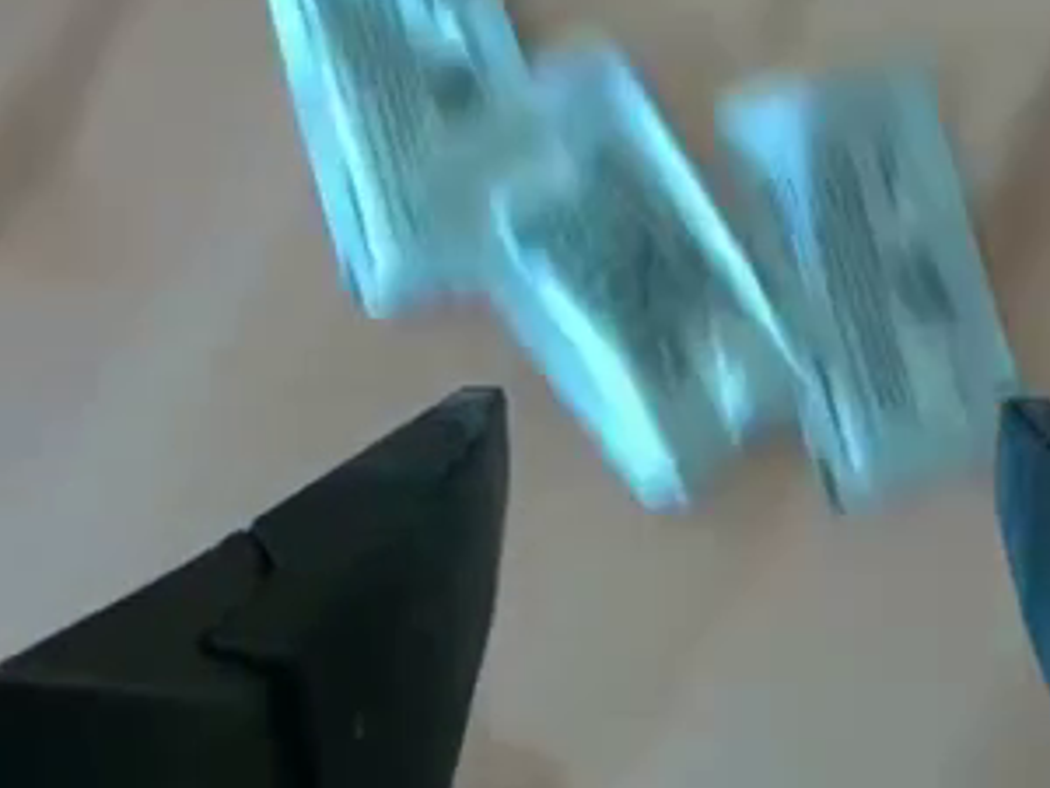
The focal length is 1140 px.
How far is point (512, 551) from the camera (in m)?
0.172
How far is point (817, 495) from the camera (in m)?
0.175
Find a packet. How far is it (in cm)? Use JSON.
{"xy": [841, 155], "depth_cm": 17.3}
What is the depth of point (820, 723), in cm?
17.6
